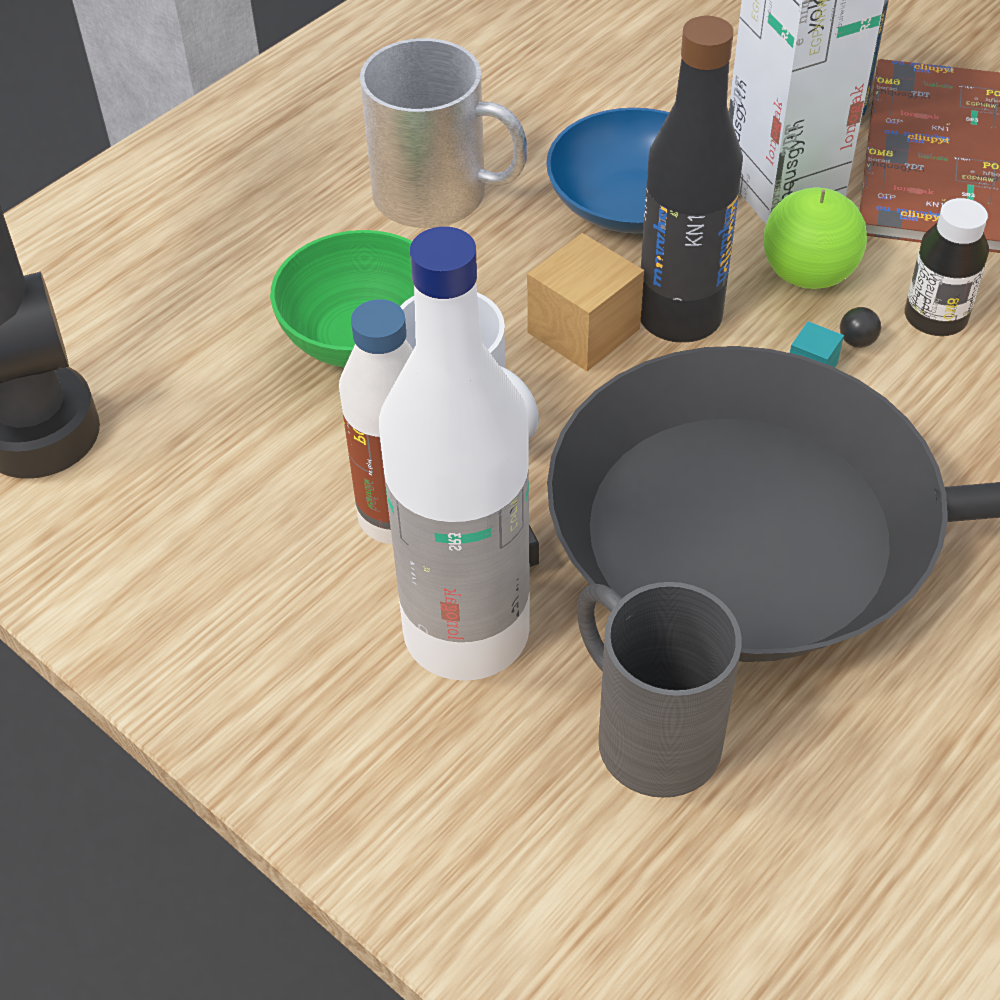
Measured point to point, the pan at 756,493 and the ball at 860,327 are 153 millimetres apart.
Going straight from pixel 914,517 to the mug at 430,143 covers 429 millimetres.
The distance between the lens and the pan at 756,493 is 993 millimetres.
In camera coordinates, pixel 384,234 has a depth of 1093 millimetres.
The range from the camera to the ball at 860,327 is 1058 millimetres.
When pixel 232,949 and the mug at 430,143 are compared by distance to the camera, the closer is the mug at 430,143.
